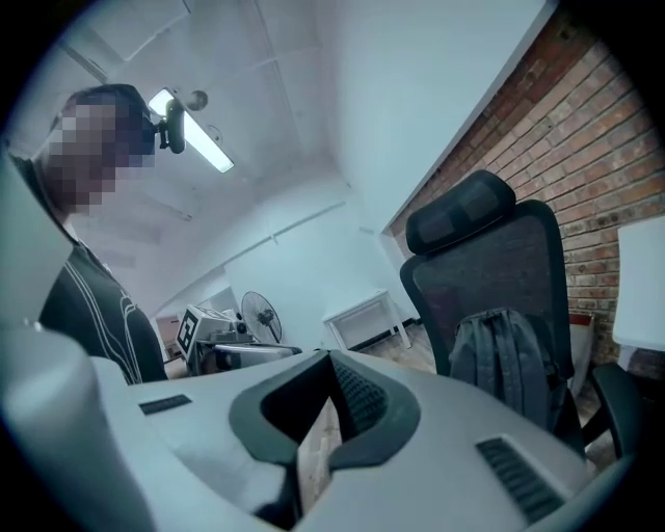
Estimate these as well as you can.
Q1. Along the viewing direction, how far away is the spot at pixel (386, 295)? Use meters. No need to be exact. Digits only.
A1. 1.70

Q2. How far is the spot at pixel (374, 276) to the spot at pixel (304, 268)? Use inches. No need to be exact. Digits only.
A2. 39

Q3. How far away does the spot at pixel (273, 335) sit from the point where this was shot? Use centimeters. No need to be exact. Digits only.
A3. 189

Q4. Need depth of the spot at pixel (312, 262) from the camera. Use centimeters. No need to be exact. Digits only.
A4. 219

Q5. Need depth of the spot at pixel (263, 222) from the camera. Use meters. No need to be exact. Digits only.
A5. 2.26

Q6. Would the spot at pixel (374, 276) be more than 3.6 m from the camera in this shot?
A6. no

